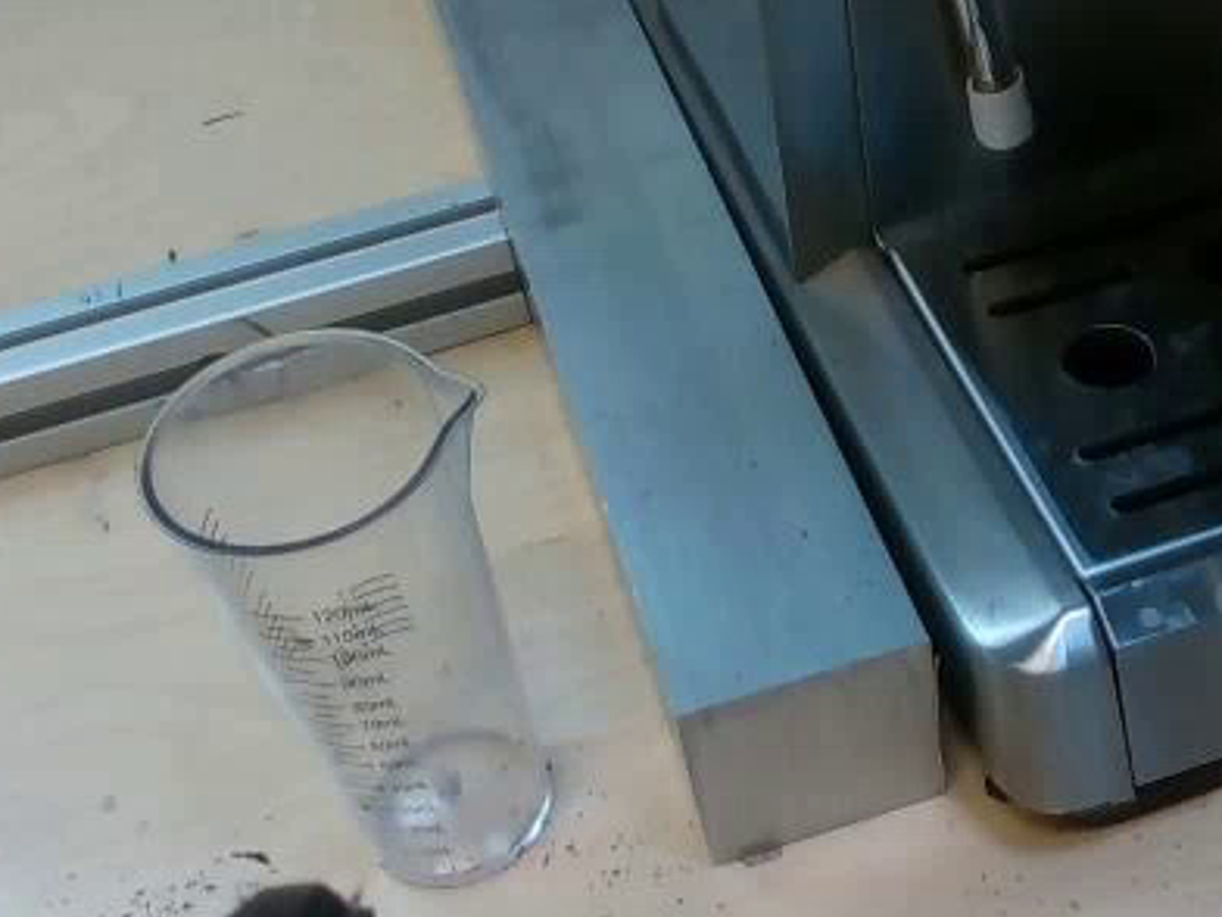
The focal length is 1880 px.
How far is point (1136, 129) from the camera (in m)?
0.42
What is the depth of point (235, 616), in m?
0.32
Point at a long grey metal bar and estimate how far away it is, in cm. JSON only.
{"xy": [780, 631], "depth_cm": 35.8}
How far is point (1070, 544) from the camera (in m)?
0.36
